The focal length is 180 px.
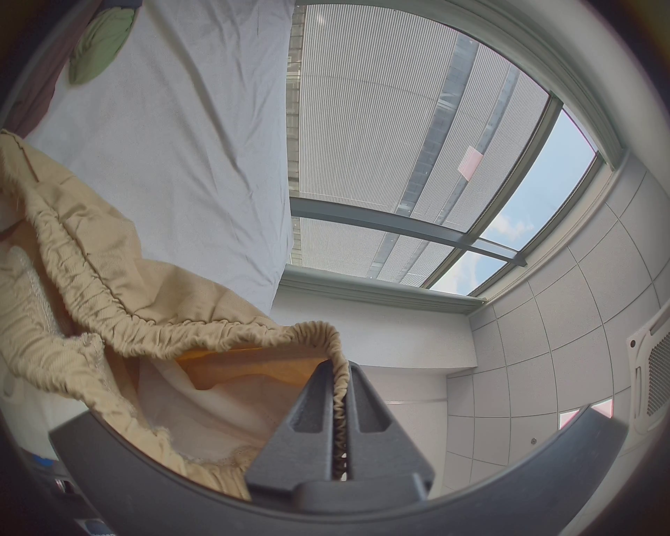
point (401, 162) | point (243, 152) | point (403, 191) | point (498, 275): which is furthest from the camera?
point (498, 275)

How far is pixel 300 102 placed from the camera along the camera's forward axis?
820 millimetres

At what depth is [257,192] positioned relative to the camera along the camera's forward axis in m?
0.724

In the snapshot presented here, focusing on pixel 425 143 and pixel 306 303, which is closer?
pixel 425 143

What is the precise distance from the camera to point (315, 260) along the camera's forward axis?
1877 mm

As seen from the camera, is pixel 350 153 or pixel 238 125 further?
pixel 350 153

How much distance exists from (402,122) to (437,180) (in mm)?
502

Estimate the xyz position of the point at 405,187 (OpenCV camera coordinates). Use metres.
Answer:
(0.530, -0.600, 1.224)

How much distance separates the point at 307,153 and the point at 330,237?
28.70 inches

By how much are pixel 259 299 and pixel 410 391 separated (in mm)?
2620

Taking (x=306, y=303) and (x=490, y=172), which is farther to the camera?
(x=306, y=303)

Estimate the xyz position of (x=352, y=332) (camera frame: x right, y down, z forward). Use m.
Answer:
(0.221, 0.744, 2.015)

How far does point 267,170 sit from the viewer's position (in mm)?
771

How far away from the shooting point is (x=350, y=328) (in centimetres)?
203.4

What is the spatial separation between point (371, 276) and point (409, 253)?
519 mm

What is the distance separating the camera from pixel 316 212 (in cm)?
137.6

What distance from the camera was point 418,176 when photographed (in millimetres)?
1136

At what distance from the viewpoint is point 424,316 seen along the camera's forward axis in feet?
7.271

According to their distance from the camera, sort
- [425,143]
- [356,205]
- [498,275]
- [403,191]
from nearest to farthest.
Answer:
1. [425,143]
2. [403,191]
3. [356,205]
4. [498,275]

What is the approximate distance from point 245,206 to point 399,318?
2103 millimetres

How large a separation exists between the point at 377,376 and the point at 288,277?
189.3 centimetres

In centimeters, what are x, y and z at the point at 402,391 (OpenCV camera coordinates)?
(100.8, 182.1, 225.6)

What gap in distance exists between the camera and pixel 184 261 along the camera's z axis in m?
0.386
